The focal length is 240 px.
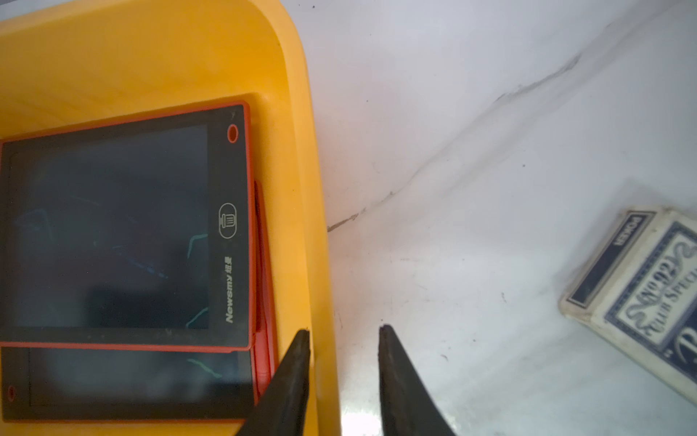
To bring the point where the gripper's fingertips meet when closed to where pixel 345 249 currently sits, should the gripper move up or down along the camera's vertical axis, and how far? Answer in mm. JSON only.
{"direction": "up", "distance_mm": 27}

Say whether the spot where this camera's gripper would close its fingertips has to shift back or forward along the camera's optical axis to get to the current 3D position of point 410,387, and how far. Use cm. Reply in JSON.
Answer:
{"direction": "back", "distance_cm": 2.9}

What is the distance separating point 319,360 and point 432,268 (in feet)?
0.305

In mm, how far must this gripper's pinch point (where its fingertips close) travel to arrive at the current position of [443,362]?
84

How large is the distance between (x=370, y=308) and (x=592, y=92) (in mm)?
173

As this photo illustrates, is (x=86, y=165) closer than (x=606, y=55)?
No

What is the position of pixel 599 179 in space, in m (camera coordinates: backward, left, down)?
(-0.135, -0.144, -0.015)

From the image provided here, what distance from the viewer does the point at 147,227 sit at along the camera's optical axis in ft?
0.501

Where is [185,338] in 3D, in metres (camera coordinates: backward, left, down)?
(-0.145, 0.092, 0.072)

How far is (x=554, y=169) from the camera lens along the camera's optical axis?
0.139 metres

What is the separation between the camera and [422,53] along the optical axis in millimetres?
154

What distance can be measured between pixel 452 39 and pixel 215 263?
19.4 centimetres

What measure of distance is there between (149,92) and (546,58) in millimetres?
249

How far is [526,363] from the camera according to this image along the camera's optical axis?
0.447ft

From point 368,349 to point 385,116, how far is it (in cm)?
13.7

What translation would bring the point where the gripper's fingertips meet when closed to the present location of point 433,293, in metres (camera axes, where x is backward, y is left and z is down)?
(-0.051, -0.055, -0.004)

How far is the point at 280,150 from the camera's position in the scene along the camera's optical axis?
0.514ft

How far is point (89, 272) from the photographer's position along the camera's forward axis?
0.156 meters

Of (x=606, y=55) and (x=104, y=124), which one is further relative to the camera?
(x=104, y=124)

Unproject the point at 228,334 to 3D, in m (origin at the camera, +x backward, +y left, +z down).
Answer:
(-0.142, 0.065, 0.068)

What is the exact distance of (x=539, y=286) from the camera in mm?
137

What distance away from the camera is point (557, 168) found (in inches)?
5.47

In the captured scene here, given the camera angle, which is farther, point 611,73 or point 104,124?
point 104,124

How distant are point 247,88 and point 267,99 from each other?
1.5 cm

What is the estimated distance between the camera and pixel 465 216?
145 mm
